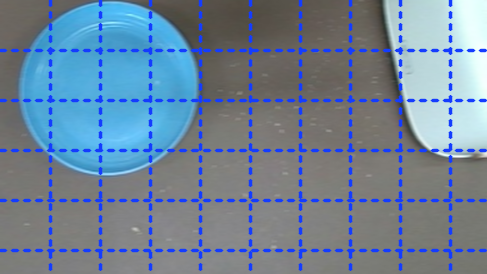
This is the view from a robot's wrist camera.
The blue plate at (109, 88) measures 19.7 centimeters across.
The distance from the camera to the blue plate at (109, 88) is 56.7 centimeters.
